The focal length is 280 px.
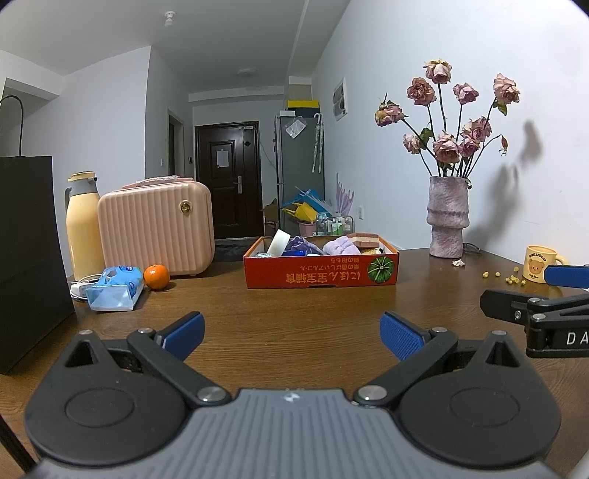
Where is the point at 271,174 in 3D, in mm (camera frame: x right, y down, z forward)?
(-398, -1291, 4828)

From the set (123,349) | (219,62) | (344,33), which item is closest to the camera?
(123,349)

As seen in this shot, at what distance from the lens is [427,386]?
5.7 cm

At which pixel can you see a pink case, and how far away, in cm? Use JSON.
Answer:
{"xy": [157, 228], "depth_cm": 61.1}

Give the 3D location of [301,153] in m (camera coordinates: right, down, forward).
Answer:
(0.094, -1.095, 3.123)

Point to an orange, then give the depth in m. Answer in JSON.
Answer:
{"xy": [157, 276], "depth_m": 0.564}

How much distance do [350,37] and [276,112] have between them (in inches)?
117.66

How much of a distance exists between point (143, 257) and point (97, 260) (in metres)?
0.172

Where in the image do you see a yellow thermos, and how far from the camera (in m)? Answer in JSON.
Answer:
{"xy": [83, 225], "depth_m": 0.588}

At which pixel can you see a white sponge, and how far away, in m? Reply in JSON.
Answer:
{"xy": [278, 241], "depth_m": 0.596}

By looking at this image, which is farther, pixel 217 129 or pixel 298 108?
pixel 217 129

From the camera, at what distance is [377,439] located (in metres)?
0.043

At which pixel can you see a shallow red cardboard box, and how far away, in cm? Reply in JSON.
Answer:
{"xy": [320, 274], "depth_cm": 56.1}

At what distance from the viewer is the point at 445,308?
427 mm

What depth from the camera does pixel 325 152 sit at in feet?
10.102

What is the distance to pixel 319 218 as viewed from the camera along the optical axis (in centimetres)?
255.5

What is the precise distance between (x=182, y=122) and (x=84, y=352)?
4537mm

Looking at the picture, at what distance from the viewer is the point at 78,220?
0.580 meters

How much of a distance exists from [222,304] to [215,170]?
4593 millimetres

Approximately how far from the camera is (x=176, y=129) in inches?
149.37

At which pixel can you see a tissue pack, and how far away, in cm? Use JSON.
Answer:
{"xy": [116, 287], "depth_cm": 44.6}

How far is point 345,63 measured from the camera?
2.000 meters

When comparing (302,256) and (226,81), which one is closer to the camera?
(302,256)
